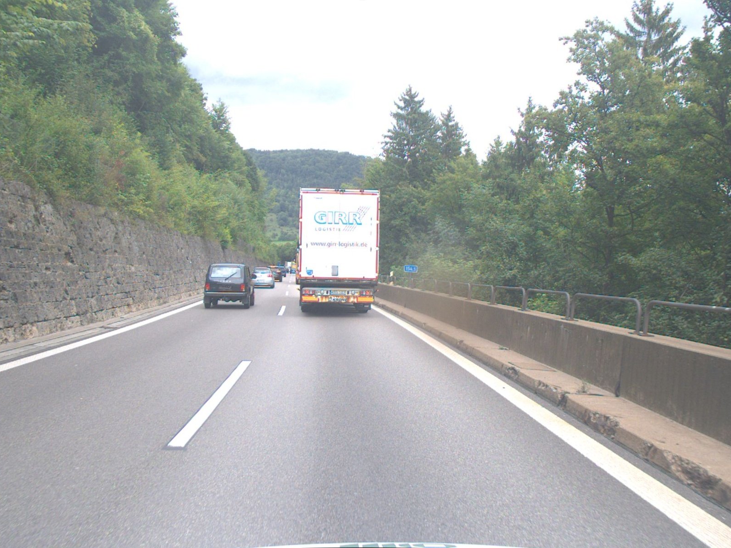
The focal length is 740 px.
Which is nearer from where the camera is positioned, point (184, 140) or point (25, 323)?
point (25, 323)

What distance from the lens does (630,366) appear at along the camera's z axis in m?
8.46

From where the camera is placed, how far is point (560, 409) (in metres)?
8.31

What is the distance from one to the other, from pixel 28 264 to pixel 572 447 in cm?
1269

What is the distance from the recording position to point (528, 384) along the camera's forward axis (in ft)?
33.0

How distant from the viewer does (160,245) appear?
30.5 metres

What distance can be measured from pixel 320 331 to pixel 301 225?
541 centimetres

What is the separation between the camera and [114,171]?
24.1 m

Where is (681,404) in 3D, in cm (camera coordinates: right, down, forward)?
(308, 121, 721)

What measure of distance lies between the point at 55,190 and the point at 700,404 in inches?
618

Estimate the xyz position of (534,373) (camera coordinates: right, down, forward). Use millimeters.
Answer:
(2300, 1297, 10066)

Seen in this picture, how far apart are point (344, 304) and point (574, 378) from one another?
15346 millimetres

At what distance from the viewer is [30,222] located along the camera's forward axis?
16144mm

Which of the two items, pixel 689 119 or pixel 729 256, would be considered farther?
pixel 689 119

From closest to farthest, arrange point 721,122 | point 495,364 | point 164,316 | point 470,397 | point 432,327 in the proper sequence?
1. point 470,397
2. point 495,364
3. point 721,122
4. point 432,327
5. point 164,316

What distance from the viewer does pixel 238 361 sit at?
11940 millimetres

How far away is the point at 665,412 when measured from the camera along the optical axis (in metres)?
7.51

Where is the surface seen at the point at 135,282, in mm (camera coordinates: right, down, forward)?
(-7567, 268, 24183)

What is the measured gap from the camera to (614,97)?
900 inches

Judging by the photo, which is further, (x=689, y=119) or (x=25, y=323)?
(x=689, y=119)

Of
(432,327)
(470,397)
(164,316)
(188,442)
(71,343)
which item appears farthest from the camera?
(164,316)

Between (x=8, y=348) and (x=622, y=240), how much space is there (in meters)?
19.0

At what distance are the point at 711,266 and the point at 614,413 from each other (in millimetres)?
10553
